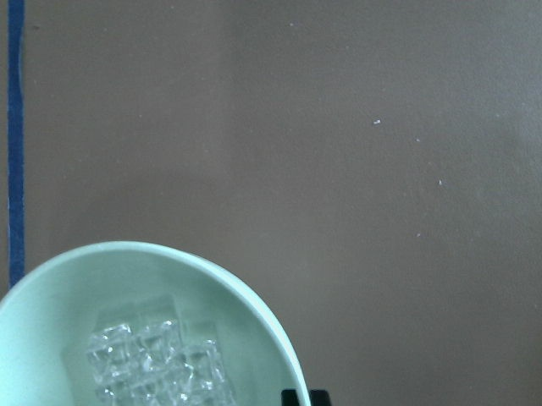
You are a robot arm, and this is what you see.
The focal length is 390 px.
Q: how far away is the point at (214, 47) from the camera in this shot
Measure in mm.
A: roughly 190 millimetres
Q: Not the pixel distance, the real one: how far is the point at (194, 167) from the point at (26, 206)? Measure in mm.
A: roughly 99 millimetres
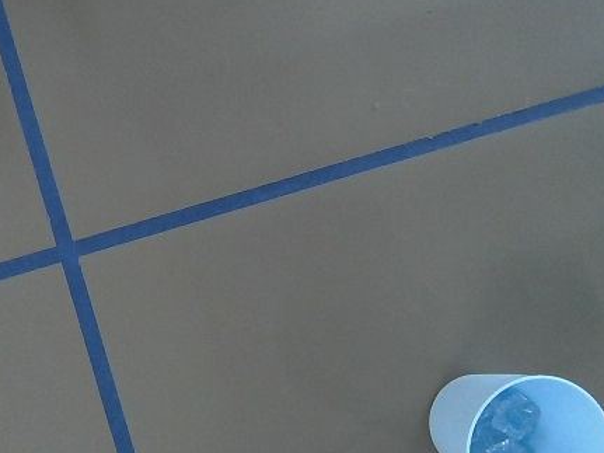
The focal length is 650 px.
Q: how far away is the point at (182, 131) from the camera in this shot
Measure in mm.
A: roughly 396 millimetres
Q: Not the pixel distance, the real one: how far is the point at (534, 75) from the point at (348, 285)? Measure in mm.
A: roughly 183 millimetres
